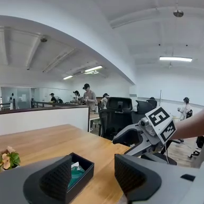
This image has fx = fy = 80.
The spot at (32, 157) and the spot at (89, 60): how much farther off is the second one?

4.15m

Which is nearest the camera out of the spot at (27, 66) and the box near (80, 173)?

The box near (80, 173)

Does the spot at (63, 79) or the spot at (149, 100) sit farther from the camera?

The spot at (63, 79)

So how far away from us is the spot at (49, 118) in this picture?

0.88m

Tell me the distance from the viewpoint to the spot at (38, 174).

0.04m

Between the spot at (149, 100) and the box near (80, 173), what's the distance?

3.19m

